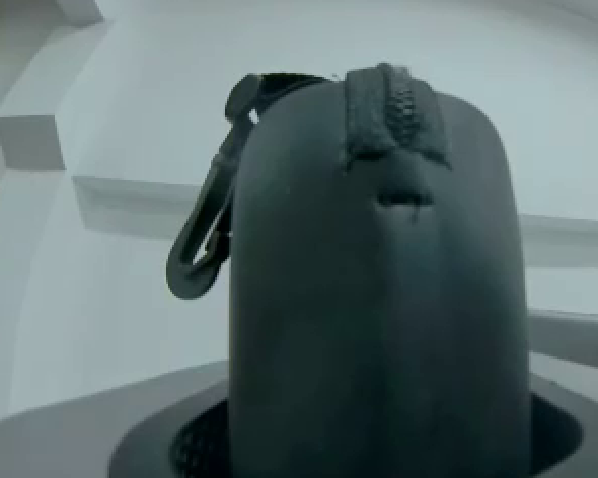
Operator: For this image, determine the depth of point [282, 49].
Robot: 1208 mm
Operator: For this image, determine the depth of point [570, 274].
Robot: 842 mm
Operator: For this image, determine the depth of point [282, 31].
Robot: 1252 mm
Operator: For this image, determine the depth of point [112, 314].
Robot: 1101 mm
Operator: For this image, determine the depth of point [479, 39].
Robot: 1155 mm
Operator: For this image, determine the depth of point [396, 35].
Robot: 1192 mm
